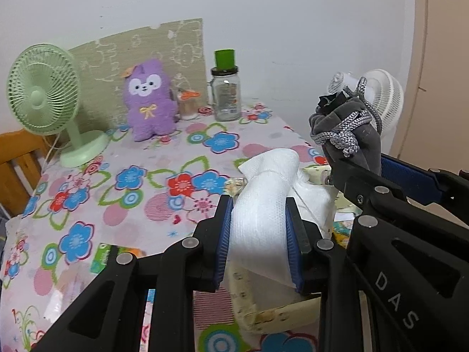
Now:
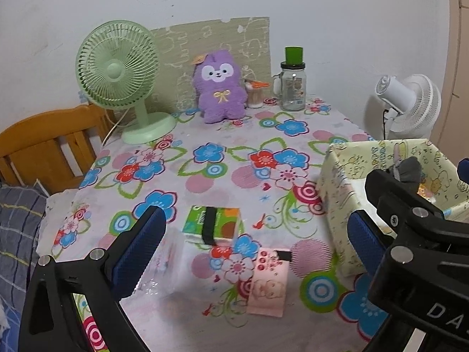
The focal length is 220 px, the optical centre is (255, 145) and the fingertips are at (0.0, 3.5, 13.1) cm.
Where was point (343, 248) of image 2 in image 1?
[245, 302]
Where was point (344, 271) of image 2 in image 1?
[250, 327]
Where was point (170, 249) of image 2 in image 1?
[80, 288]
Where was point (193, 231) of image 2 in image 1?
[98, 272]
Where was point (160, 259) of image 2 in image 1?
[72, 297]
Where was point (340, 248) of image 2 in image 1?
[242, 302]
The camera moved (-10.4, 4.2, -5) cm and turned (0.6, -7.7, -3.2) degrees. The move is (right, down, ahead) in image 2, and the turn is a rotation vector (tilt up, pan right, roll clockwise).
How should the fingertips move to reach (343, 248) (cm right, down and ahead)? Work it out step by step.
In image 1: (245, 302)
Lens distortion: too large to triangulate
Depth ≈ 21.8 cm
Right of the camera ≈ 10.1 cm
Down from the camera ≈ 11.9 cm
From the fingertips = (right, down, depth) − fingertips = (10.1, 11.9, 21.8) − (0.0, 3.5, 13.1) = (10.1, 8.4, 8.7) cm
If I closed now, would that point be between the fingertips? no
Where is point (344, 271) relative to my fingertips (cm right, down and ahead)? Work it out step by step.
In image 1: (250, 327)
Lens distortion: too large to triangulate
Depth ≈ 21.4 cm
Right of the camera ≈ 10.7 cm
Down from the camera ≈ 15.0 cm
From the fingertips = (right, down, depth) − fingertips = (10.7, 15.0, 21.4) − (0.0, 3.5, 13.1) = (10.7, 11.5, 8.3) cm
If I closed now, would that point be between the fingertips? no
